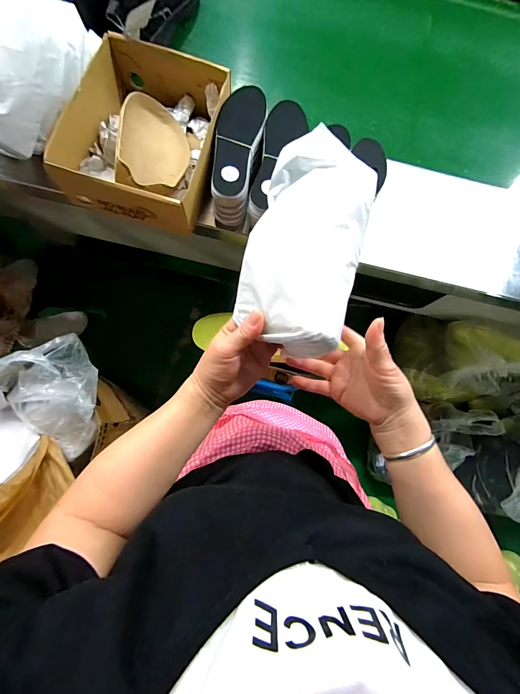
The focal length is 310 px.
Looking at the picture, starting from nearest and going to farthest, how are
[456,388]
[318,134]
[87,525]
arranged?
1. [87,525]
2. [318,134]
3. [456,388]

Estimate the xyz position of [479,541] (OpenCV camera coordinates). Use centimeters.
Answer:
(20.5, 18.2, 28.7)

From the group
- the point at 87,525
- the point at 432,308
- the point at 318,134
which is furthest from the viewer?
the point at 432,308

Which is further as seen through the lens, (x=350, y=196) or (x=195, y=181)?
(x=195, y=181)

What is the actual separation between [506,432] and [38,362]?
138.9 centimetres

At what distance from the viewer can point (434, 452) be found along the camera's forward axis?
312 mm

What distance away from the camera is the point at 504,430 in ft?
3.31

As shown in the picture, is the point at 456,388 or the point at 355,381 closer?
the point at 355,381

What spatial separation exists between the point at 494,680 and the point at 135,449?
0.945 feet

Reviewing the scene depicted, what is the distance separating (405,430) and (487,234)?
0.67 metres

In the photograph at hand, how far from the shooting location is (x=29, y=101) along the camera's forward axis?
41.3cm

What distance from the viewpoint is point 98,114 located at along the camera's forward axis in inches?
21.14

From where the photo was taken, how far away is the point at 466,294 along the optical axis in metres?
0.70

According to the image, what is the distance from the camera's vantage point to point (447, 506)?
298mm

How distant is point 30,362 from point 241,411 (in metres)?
0.58

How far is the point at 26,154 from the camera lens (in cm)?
44.0

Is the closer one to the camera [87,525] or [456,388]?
[87,525]

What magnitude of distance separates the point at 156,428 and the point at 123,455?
3.9 centimetres

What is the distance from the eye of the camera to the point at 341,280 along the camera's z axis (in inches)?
11.26

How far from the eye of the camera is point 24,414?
0.77 m

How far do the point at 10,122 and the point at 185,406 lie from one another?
455mm

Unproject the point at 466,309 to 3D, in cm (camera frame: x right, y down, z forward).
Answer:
(74.9, -13.6, 111.3)

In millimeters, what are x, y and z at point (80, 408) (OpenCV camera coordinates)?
(-420, 144, 718)
